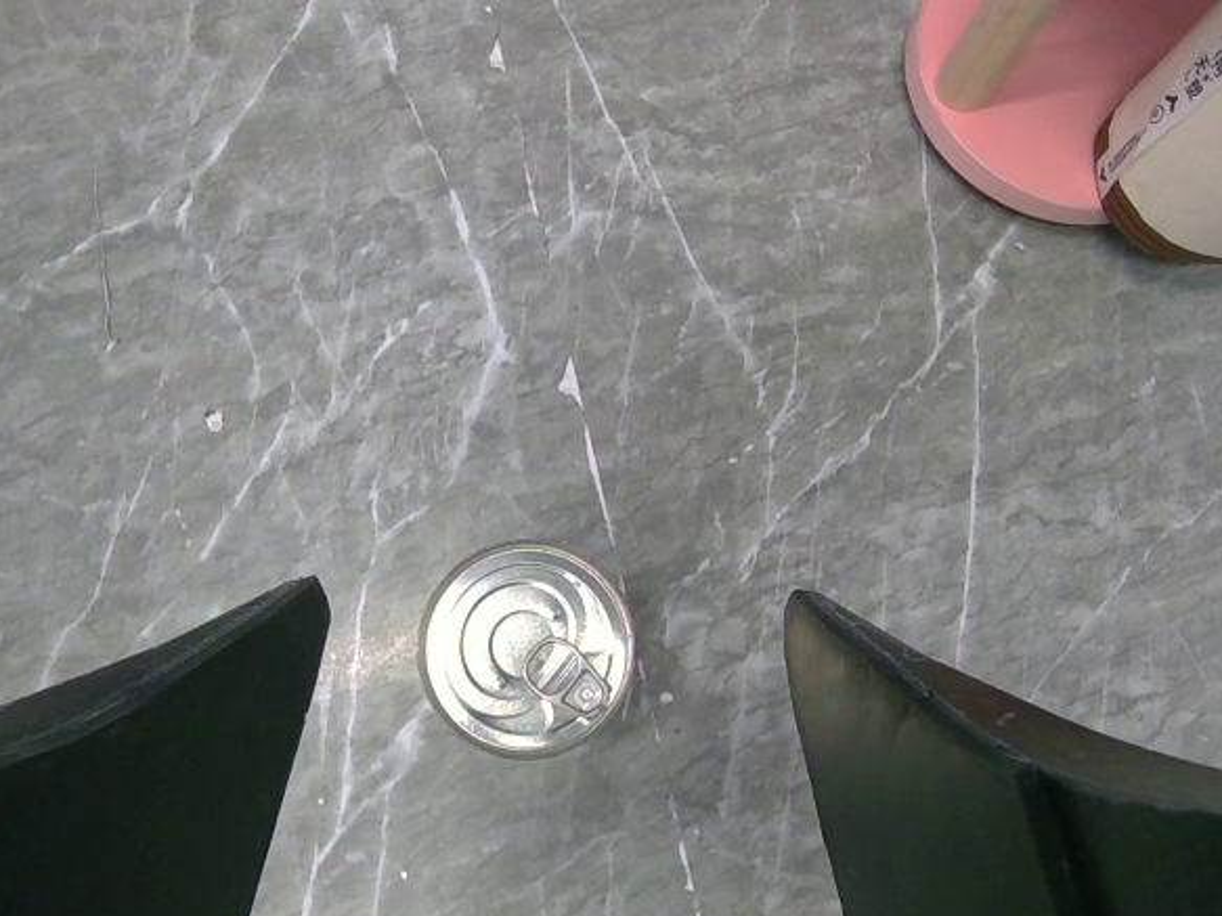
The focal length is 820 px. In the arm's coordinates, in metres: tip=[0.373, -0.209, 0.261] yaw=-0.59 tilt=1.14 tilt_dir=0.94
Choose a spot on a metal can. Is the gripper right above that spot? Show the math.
Metal can: at (525, 634)
Going straight down, the gripper lands at: (536, 661)
Gap right in the picture ≈ -0.004 m
Gap up in the picture ≈ 0.009 m
Picture right, in the arm's axes = (cos(yaw), sin(yaw)) = (cos(-0.59), sin(-0.59)) = (0.831, -0.556)
Picture up, in the arm's axes = (-sin(yaw), cos(yaw)) = (0.556, 0.831)
Move = gap right × picture right + gap up × picture up = -0.004 × (0.831, -0.556) + 0.009 × (0.556, 0.831) = (0.002, 0.010) m
New position = tip + move = (0.373, -0.209) + (0.002, 0.010) = (0.375, -0.199) m
Distance to move = √(0.002² + 0.010²) = 0.010 m
Lined up (within 0.02 m)? 0.010 < 0.02, so yes
